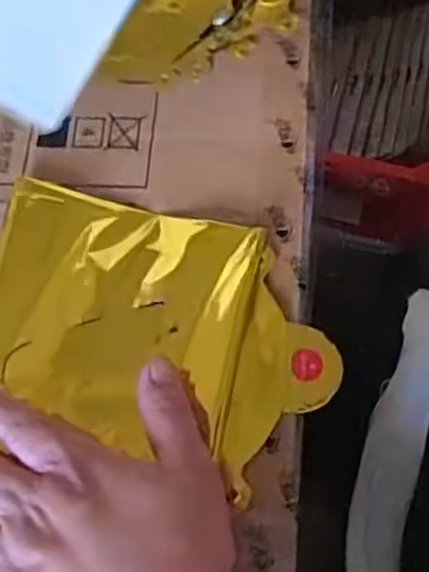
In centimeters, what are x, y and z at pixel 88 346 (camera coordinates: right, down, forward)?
(-5.6, 2.8, 33.1)

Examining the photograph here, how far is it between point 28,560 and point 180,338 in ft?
0.36

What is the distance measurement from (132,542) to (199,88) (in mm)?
236

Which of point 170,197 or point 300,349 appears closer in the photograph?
point 300,349

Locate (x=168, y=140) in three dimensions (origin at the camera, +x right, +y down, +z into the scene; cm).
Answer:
(-2.2, -7.5, 37.4)

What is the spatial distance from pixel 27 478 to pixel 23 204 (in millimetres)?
138

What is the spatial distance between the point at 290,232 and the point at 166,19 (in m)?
0.15

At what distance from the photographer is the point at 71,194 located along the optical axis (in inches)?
14.34

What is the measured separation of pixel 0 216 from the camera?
1.215 ft

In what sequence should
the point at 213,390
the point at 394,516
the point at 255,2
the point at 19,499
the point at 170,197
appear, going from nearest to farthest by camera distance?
the point at 19,499, the point at 213,390, the point at 170,197, the point at 255,2, the point at 394,516

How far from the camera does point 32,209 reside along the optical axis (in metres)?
0.36

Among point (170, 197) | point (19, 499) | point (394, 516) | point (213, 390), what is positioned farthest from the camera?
point (394, 516)

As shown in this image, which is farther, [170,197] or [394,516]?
[394,516]

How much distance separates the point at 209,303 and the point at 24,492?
0.368 feet

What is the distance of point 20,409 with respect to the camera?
0.31 m

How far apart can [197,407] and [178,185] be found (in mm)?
114

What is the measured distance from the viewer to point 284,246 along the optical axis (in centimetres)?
34.2

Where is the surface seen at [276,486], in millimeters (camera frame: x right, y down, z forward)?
(28, 88, 302)

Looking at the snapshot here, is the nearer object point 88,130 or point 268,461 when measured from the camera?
point 268,461

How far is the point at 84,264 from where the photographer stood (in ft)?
1.13

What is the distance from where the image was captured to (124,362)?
328 mm

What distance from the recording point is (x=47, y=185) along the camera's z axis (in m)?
0.37

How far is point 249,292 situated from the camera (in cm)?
33.3
